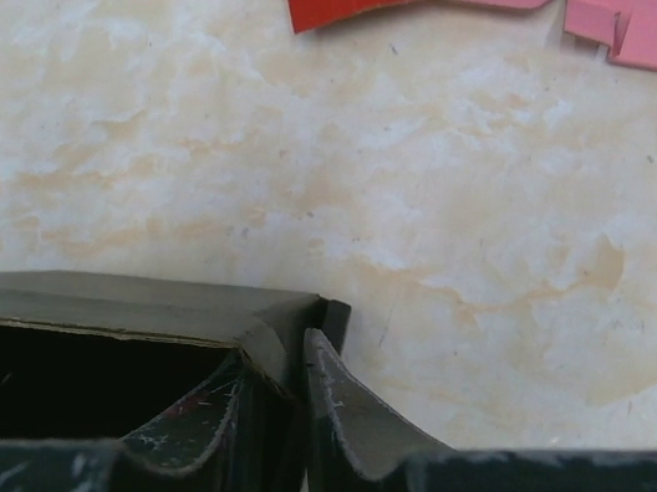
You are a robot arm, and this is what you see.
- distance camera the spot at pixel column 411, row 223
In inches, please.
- Around 8.6in.
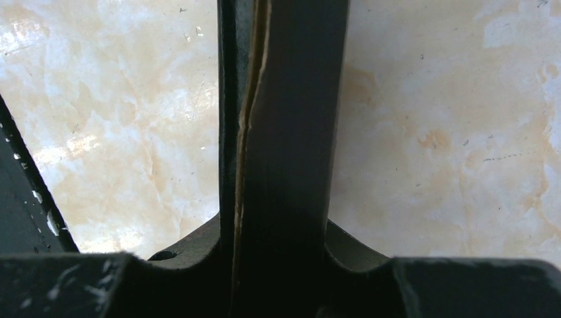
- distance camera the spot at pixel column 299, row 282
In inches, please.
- Around 2.7in.
